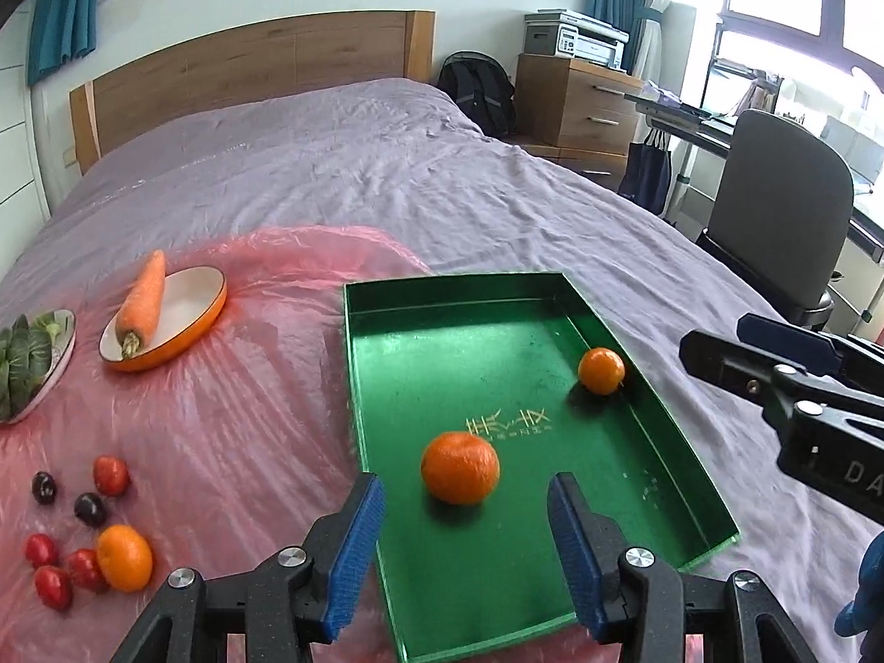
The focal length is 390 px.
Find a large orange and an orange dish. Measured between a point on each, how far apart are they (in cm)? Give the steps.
Large orange: at (458, 461), depth ≈ 21.3 cm
Orange dish: at (194, 292), depth ≈ 36.1 cm
Difference across the image ≈ 33.9 cm
Depth difference = 36.1 - 21.3 = 14.8 cm
Straight-line distance = √(difference across the image² + depth difference²) = √(33.9² + 14.8²) = 37.0 cm
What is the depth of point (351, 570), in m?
0.082
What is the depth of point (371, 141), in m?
0.820
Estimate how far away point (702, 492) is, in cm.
22.7
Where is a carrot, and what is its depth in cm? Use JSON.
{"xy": [137, 318], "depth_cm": 28.4}
